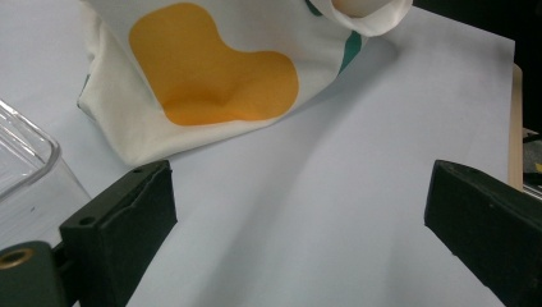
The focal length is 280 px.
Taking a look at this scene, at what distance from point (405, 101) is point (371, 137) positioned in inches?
2.87

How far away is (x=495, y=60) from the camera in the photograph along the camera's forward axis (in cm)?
36.0

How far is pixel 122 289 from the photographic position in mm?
64

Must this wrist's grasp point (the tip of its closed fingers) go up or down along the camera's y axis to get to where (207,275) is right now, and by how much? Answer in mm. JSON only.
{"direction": "down", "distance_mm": 58}

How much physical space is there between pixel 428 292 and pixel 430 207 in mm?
105

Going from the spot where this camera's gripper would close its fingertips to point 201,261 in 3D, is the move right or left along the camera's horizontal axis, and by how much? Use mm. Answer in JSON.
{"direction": "left", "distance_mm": 48}

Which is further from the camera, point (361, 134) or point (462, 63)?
point (462, 63)

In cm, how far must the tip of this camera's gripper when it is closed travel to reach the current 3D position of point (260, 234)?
6.9

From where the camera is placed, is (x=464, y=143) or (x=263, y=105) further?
(x=464, y=143)

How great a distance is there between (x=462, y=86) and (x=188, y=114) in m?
0.297

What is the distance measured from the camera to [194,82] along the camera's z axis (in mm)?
196

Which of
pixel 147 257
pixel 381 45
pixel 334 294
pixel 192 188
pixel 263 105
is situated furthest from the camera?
pixel 381 45

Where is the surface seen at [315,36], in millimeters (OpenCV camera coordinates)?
(32, -85, 200)

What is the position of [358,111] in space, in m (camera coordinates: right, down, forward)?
(0.079, -0.038, 0.252)

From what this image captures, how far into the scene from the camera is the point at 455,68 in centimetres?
33.1

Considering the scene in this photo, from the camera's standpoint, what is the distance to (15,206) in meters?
0.154

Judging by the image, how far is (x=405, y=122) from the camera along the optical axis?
0.833 ft

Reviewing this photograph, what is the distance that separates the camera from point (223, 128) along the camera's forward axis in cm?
20.9

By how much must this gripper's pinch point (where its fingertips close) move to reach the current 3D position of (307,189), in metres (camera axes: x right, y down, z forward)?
(0.015, 0.017, 0.078)

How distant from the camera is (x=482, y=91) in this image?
12.19 inches

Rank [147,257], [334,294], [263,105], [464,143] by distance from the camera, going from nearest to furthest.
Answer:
[147,257] < [334,294] < [263,105] < [464,143]

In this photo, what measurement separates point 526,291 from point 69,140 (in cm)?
23.4

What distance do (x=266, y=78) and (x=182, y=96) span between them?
0.212 feet

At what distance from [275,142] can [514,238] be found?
0.162 m

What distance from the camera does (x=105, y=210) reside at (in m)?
0.063

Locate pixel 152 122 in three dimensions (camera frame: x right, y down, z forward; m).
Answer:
(-0.086, -0.023, 0.201)

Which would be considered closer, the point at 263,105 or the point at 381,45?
the point at 263,105
